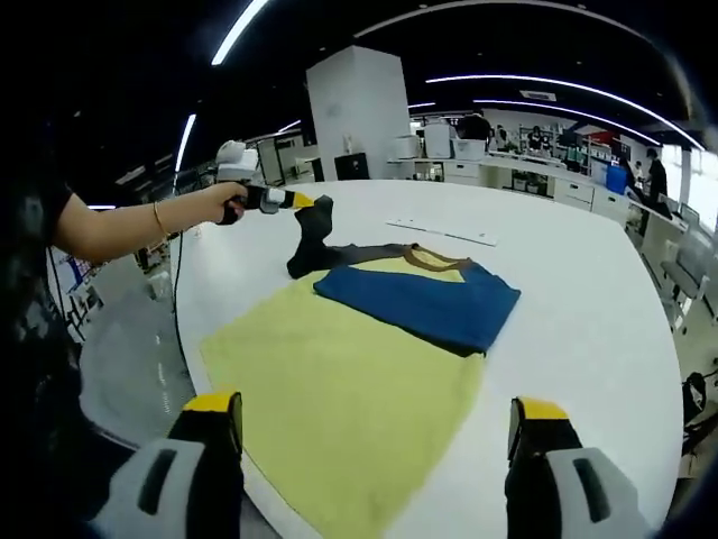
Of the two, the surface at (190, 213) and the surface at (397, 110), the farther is the surface at (397, 110).
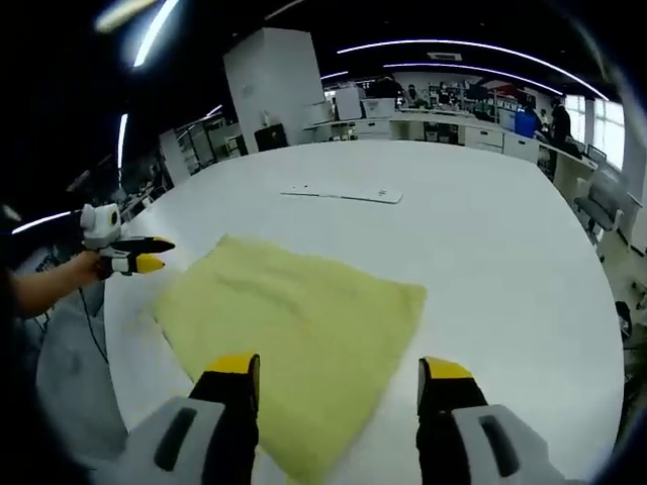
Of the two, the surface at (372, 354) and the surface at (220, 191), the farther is the surface at (220, 191).
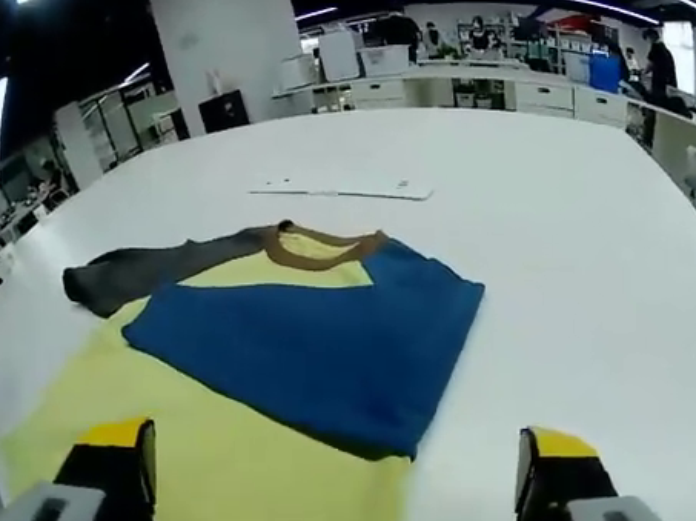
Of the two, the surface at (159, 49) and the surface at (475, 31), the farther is the surface at (475, 31).
